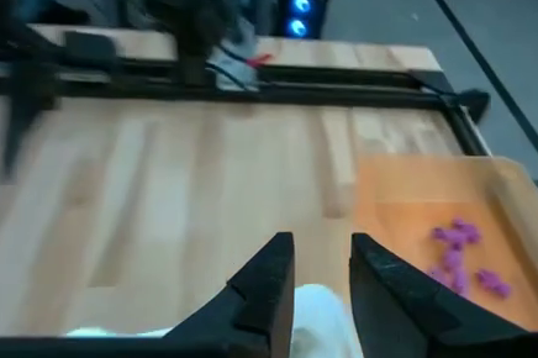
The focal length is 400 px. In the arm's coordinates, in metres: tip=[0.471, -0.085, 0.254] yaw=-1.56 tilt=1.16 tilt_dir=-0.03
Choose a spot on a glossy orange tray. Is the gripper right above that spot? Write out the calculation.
Glossy orange tray: at (418, 190)
Going straight down, the gripper lands: below the image
Offset right in the image: about 0.155 m
Offset up in the image: about 0.261 m
Image right, in the arm's axes = (cos(yaw), sin(yaw)) = (cos(-1.56), sin(-1.56)) = (0.011, -1.000)
Image up, in the arm's axes = (-sin(yaw), cos(yaw)) = (1.000, 0.011)
Move = offset right * image right + offset up * image up = 0.155 * (0.011, -1.000) + 0.261 * (1.000, 0.011) = (0.263, -0.152) m
Goal = tip + move = (0.471, -0.085) + (0.263, -0.152) = (0.734, -0.237) m
Distance to move = sqrt(0.263^2 + (-0.152)^2) = 0.304 m
Lined up (within 0.02 m)? 0.304 >= 0.02, so no
